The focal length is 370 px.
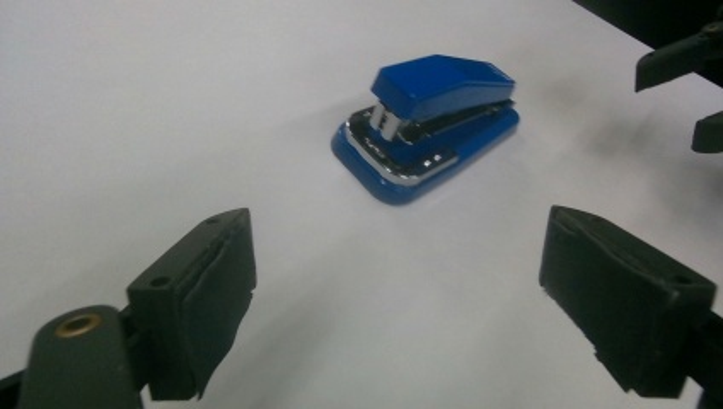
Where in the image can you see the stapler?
[427, 123]

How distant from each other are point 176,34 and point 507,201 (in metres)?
0.226

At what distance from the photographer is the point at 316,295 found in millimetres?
149

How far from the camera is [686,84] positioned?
0.397 m

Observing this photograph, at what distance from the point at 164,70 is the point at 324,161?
107 mm

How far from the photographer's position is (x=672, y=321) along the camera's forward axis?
6.2 centimetres

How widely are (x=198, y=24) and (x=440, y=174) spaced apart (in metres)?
0.187

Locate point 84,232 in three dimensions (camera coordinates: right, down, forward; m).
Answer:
(-0.106, 0.011, 0.141)

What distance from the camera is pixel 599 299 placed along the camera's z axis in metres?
0.075

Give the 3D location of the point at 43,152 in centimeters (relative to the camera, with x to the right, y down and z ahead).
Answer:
(-13.6, -2.2, 15.7)

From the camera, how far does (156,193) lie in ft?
0.521

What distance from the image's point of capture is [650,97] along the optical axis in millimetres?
352

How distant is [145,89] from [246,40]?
79 millimetres

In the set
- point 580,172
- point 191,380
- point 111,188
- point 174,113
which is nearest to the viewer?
point 191,380

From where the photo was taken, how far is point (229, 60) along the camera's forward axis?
0.227 meters

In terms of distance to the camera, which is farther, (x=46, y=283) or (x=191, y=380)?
(x=46, y=283)

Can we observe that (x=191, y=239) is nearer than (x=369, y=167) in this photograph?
Yes

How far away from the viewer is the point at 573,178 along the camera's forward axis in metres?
0.241
